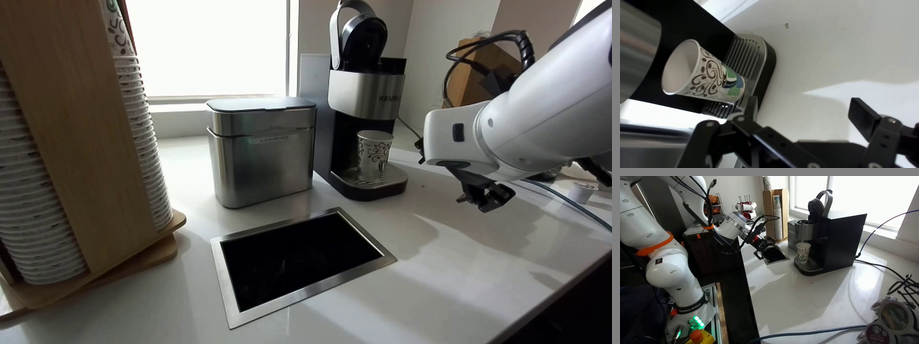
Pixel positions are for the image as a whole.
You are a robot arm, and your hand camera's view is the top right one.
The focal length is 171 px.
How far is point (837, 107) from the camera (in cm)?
26.3
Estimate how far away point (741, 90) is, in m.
0.32
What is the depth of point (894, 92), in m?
0.23
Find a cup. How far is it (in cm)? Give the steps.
Pixel: (713, 74)
Opposite edges: (701, 98), (708, 51)
Span in the image = √((708 - 701)² + (98 - 51)²) = 48 px
Physical span ≈ 7.4 cm
Distance from the camera = focal length × physical span / span in the image = 171 × 7.4 / 48 = 26.4 cm
